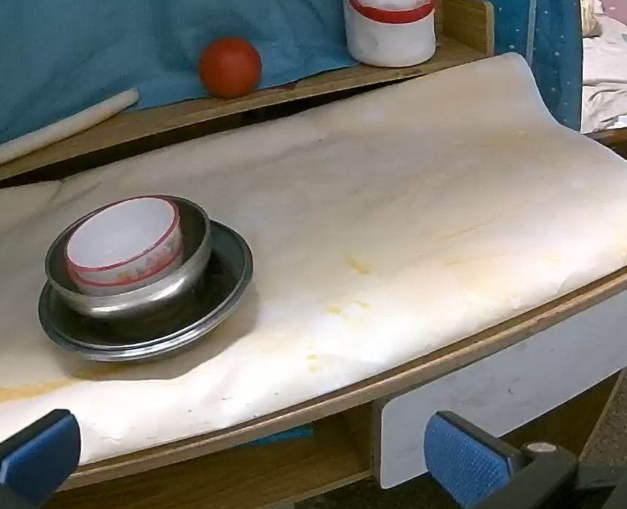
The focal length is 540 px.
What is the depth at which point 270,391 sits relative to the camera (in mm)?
319

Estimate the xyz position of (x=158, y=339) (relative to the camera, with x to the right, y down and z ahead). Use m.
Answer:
(-0.098, 0.055, 0.328)

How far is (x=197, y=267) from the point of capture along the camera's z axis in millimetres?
360

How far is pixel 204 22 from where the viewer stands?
0.561 m

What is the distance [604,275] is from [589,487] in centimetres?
35.3

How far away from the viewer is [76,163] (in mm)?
576

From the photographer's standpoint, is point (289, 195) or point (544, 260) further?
point (289, 195)

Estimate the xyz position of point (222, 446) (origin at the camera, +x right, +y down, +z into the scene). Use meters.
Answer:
(-0.054, 0.119, 0.311)

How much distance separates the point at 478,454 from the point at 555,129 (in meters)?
0.593

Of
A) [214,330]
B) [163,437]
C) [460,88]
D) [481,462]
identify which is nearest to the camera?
[481,462]

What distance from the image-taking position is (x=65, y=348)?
1.081 feet

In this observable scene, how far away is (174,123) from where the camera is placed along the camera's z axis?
1.806 feet

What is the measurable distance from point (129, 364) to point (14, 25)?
40.4cm

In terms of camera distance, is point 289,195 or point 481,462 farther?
point 289,195

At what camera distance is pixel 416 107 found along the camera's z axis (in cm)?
62.1

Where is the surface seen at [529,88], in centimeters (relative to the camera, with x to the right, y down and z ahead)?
(27.7, -20.9, 61.1)

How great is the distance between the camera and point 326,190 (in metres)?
0.514

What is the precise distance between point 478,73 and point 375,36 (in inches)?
5.38

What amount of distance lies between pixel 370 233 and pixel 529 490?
1.245 ft

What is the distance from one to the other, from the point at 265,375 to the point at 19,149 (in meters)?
0.386

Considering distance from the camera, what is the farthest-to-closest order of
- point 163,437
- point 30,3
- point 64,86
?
point 64,86, point 30,3, point 163,437

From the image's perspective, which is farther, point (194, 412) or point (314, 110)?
point (314, 110)

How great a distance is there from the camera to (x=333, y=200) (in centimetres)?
49.9
